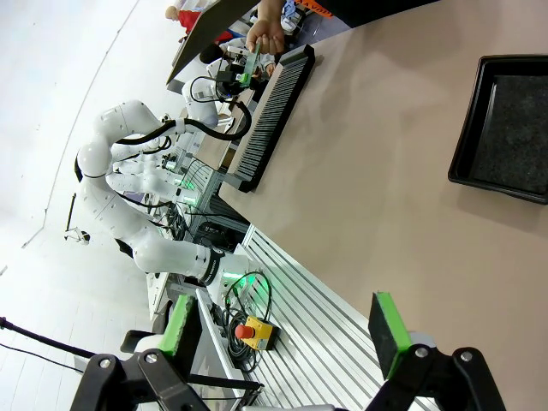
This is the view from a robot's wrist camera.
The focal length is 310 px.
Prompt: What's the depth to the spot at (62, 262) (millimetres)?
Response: 3958 millimetres

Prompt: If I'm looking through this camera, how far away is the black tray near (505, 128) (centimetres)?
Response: 28.5 centimetres

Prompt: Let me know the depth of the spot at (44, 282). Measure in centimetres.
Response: 326.7 centimetres

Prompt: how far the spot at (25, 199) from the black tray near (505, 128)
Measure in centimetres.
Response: 604.5 centimetres

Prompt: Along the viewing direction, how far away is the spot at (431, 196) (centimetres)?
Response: 37.4 centimetres

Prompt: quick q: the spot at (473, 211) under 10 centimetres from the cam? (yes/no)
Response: no

